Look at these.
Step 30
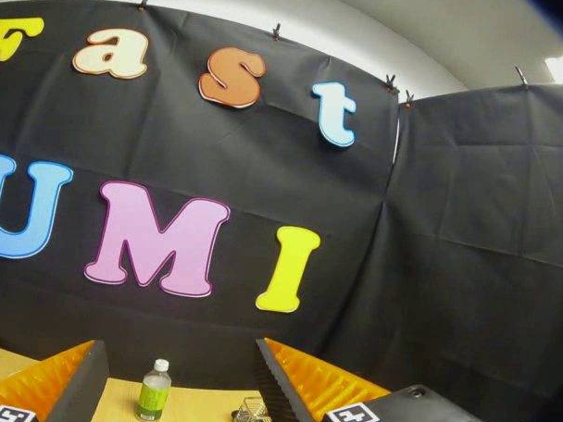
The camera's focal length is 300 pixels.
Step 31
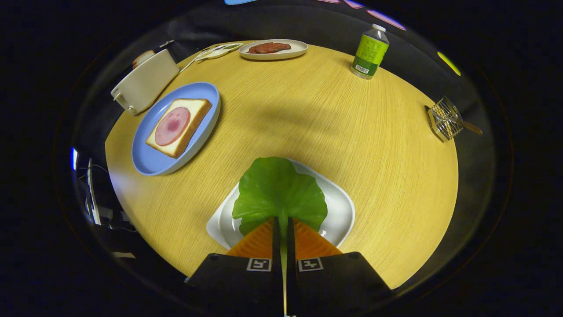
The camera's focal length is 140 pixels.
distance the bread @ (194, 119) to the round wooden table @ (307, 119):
174mm
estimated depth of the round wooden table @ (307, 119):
204mm
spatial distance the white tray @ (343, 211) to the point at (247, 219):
108mm
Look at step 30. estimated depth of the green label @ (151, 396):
478mm
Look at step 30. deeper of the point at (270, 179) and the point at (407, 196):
the point at (407, 196)
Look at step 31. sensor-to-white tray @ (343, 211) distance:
153mm
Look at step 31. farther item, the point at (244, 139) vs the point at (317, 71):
the point at (317, 71)
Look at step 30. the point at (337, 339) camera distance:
995mm
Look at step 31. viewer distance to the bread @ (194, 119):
175mm
